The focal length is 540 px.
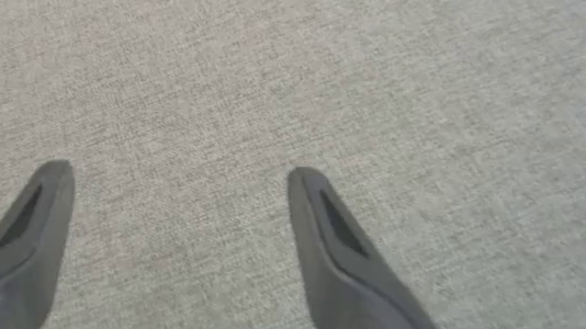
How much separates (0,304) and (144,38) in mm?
128

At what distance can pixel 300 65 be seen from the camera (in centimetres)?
17.2

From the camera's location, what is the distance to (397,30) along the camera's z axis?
0.582 feet

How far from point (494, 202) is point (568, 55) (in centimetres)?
5.3

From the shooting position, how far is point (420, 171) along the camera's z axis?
0.155 meters

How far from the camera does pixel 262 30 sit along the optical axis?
0.589 ft

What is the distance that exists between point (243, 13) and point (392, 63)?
0.051 meters

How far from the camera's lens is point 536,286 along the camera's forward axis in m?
0.142

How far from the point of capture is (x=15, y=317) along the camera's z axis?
0.073 metres

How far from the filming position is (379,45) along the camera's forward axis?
0.175m

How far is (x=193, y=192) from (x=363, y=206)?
0.045 m

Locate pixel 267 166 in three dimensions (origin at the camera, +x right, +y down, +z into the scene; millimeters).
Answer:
(-7, 0, 156)

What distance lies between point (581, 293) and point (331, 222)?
0.073 metres

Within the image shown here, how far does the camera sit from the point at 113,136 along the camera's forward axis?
0.162 metres

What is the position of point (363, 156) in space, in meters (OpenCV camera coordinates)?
(0.019, -0.002, 0.157)

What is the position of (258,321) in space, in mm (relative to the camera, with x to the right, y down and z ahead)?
(-9, 38, 137)

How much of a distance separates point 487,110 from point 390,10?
0.145 feet

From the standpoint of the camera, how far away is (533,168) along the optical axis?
0.155 metres
